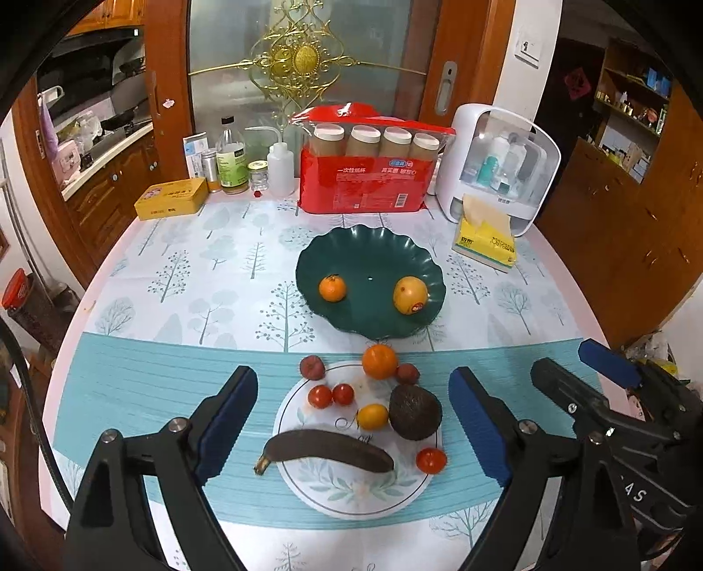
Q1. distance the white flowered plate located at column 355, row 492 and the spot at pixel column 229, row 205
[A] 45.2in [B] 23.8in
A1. [B] 23.8in

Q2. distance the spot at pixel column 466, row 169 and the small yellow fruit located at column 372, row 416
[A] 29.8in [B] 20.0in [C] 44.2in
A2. [B] 20.0in

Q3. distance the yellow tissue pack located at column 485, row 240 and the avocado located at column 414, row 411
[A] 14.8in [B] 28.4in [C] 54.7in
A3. [A] 14.8in

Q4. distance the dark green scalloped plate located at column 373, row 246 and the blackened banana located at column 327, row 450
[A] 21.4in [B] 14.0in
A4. [B] 14.0in

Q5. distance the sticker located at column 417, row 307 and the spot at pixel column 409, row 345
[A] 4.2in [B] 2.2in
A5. [B] 2.2in

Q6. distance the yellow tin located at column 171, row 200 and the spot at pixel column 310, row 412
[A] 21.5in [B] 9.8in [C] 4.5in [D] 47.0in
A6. [A] 21.5in

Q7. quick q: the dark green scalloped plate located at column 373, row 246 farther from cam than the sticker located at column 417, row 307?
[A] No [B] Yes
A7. [B] Yes

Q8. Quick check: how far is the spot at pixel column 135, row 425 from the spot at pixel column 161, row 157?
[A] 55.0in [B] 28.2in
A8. [B] 28.2in

